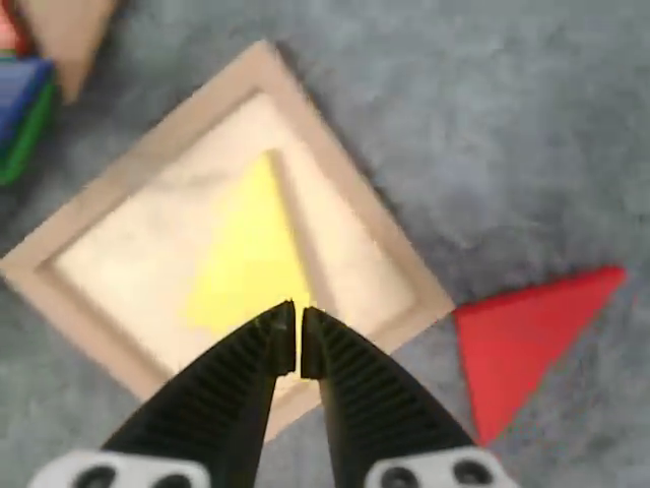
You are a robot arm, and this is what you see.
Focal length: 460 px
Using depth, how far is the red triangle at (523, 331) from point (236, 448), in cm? 14.0
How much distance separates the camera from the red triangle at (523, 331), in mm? 184
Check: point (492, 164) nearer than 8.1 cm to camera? no
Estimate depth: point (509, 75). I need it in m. 0.163
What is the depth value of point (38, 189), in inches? 6.5
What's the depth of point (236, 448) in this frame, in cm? 8.0
